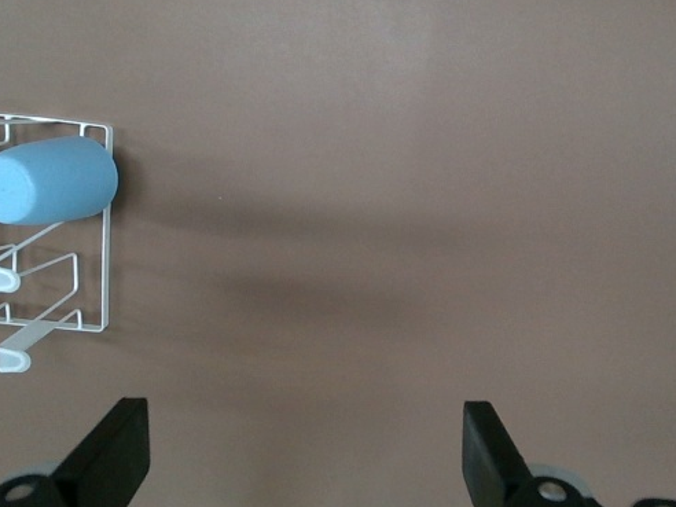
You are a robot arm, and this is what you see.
Prompt: Forward gap along the approach axis between gripper tips and the light blue cup at (55, 180)? Roughly is fine.
Response: About 29 centimeters.

Prompt: hmm, the light blue cup at (55, 180)... left of my hand or right?
Response: Left for the light blue cup at (55, 180).

Prompt: vertical distance from gripper axis to the light blue cup at (55, 180) (tool frame)? Roughly is fine.
Response: 6 centimeters up.

